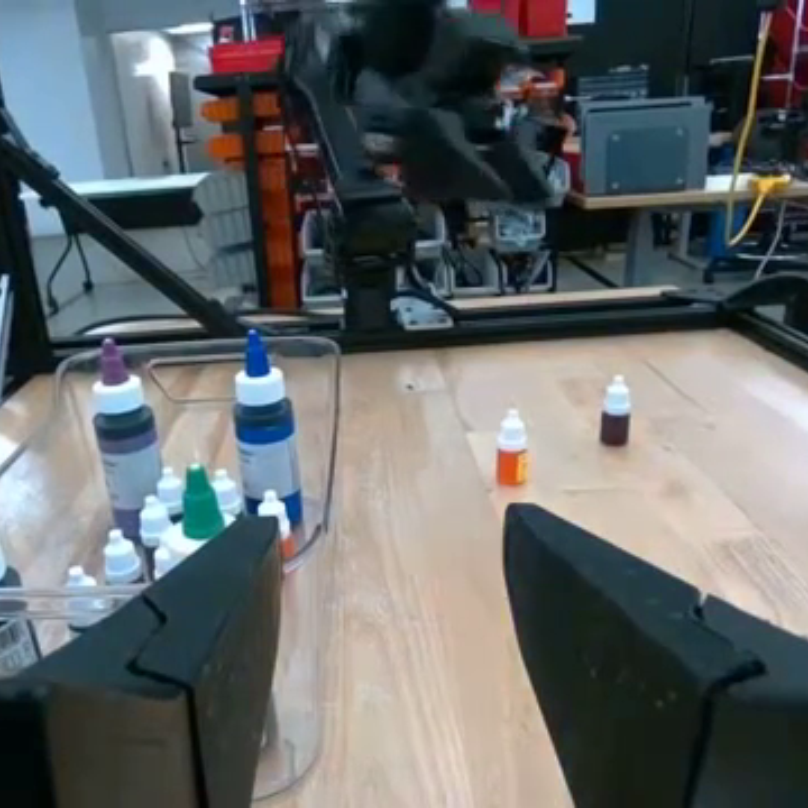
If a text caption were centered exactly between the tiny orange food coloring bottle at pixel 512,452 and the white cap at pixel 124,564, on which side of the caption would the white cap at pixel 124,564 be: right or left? left
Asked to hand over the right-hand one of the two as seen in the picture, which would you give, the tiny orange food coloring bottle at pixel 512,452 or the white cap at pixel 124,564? the tiny orange food coloring bottle
